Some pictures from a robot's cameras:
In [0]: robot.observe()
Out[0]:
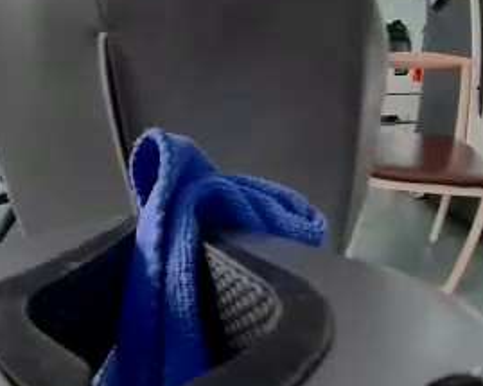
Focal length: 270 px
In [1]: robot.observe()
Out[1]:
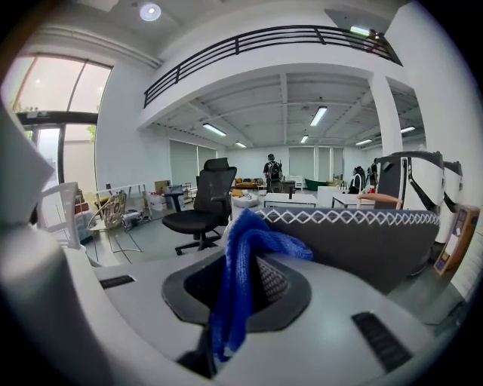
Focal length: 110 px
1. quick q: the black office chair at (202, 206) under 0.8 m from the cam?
No
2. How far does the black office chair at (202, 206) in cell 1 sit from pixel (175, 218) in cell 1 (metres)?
0.416 m
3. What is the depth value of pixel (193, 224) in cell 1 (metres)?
0.803 m
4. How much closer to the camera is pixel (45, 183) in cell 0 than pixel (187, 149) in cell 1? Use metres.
4.232 m
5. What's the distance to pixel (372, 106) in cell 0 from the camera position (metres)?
0.198 m
